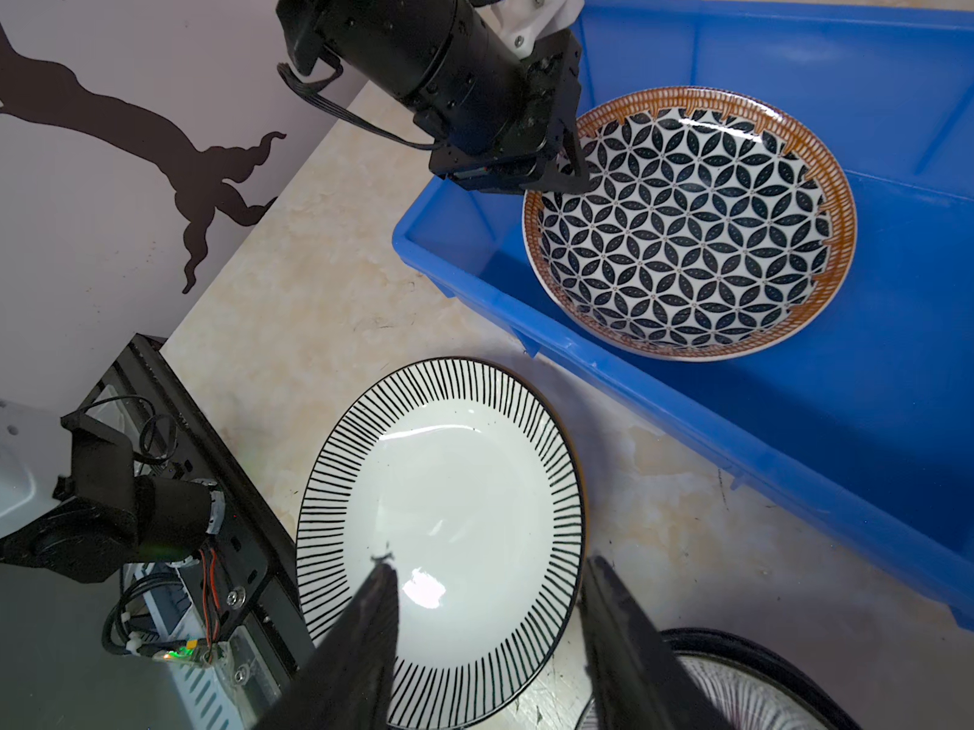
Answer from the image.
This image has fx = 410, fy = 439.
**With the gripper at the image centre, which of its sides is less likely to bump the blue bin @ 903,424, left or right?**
Left

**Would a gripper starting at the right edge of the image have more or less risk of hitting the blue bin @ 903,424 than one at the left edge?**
More

